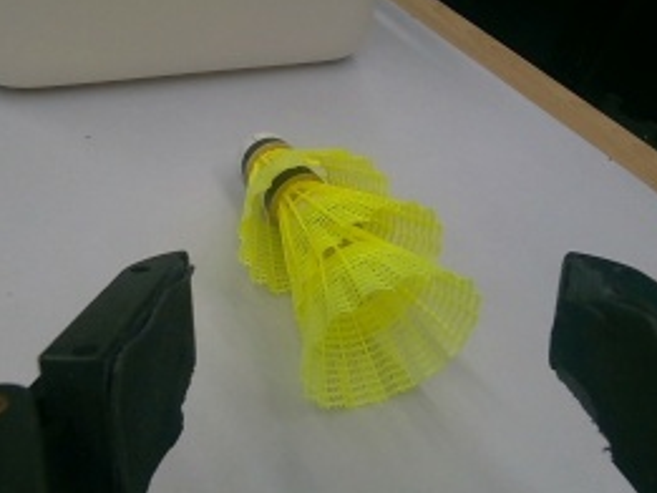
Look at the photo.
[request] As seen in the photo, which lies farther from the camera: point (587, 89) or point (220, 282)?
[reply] Point (587, 89).
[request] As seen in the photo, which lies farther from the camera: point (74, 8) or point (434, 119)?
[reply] Point (434, 119).
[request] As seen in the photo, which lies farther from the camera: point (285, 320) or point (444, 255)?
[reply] Point (444, 255).
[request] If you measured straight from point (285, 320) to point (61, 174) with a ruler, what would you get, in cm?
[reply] 12.2 centimeters.
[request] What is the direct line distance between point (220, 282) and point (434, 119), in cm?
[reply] 19.2 centimeters.
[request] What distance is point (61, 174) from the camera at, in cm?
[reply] 24.2 centimeters.
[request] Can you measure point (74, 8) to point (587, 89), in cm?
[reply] 139.4 centimeters.
